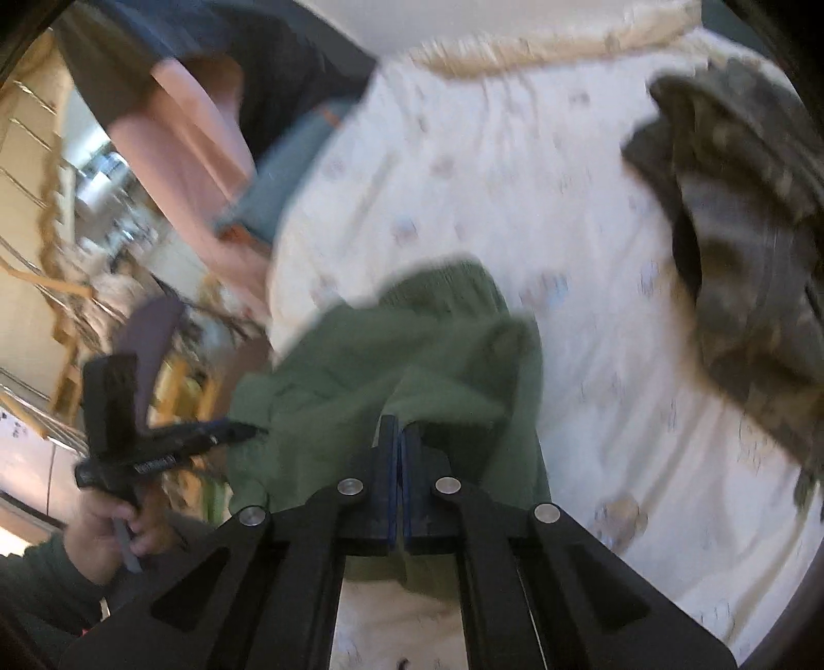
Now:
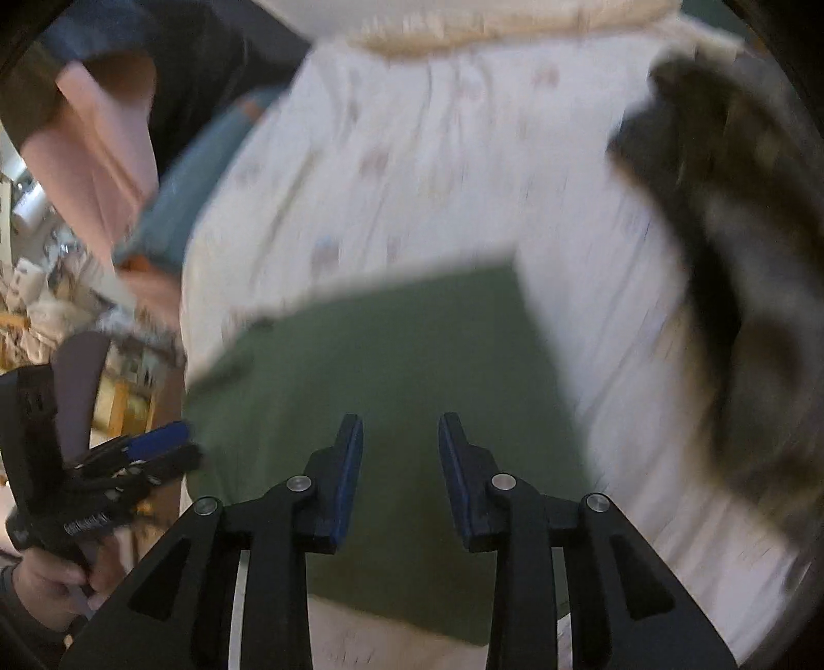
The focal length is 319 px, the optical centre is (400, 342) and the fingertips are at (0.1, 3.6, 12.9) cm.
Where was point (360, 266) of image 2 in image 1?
[435, 246]
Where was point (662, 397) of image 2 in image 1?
[658, 321]
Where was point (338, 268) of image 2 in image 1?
[418, 247]
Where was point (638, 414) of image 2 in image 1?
[640, 334]
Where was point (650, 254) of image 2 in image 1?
[649, 227]
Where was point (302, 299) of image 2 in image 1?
[386, 271]
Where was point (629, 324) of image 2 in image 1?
[631, 273]
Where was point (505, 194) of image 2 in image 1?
[547, 190]
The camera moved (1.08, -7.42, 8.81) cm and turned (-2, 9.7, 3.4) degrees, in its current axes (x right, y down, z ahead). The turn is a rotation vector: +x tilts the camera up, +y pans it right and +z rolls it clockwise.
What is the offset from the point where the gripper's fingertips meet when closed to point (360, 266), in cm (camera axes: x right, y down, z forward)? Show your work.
Match in image 1: (435, 246)
Lens distortion: too large to triangulate
Depth by eye ~ 33.6 cm
Right of the camera ~ -4.3 cm
Down from the camera ~ -8.2 cm
From the fingertips = (right, down, depth) - fingertips = (-4.3, -8.2, 33.6) - (0.1, 3.6, 12.9) = (-4.4, -11.8, 20.7) cm
Is that point where the fingertips would close? no
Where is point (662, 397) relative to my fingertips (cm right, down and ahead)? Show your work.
Match in image 1: (658, 321)
Lens distortion: too large to triangulate
Depth by eye ~ 15.6 cm
Right of the camera ~ 17.4 cm
Down from the camera ~ 3.6 cm
From the fingertips = (right, down, depth) - fingertips = (17.4, 3.6, 15.6) - (0.1, 3.6, 12.9) = (17.3, 0.0, 2.7) cm
Is that point where the fingertips would close? no
